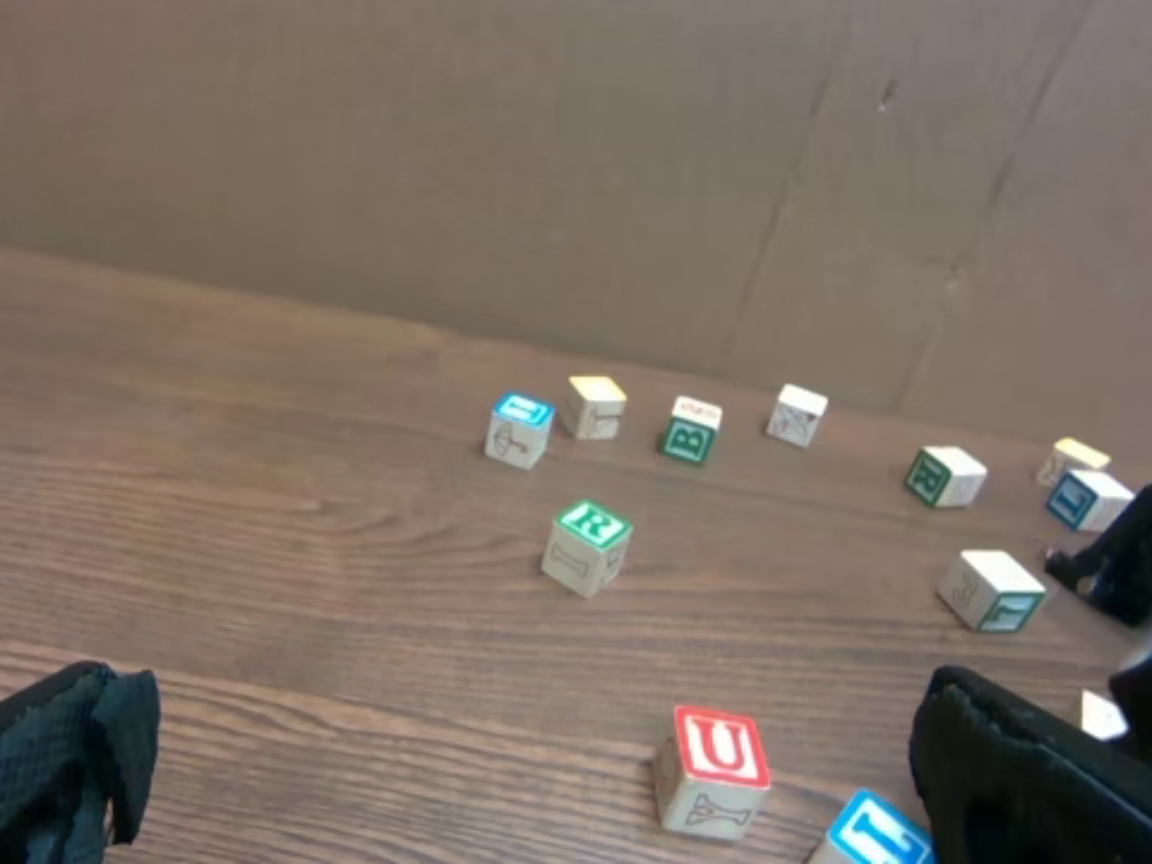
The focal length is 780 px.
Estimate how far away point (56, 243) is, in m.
0.64
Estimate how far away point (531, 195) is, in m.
0.57
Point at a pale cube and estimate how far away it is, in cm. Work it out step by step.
Location: (990, 589)
Edge pixels: (958, 559), (1023, 623)
Span in pixels = √((1023 - 958)² + (623 - 559)²) = 91 px
Real span ≈ 4.4 cm
Depth = focal length · real span / span in pixels = 780 · 4.4 / 91 = 37.7 cm
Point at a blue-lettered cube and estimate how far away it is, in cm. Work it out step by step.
Location: (519, 416)
Edge pixels: (508, 461), (529, 397)
Span in pixels = √((529 - 508)² + (461 - 397)²) = 67 px
Real span ≈ 3.9 cm
Depth = focal length · real span / span in pixels = 780 · 3.9 / 67 = 45.4 cm
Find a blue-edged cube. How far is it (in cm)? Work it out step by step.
Location: (1086, 502)
Edge pixels: (1068, 524), (1108, 474)
Span in pixels = √((1108 - 1068)² + (524 - 474)²) = 64 px
Real span ≈ 4.3 cm
Depth = focal length · real span / span in pixels = 780 · 4.3 / 64 = 52.4 cm
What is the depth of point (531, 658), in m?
0.33
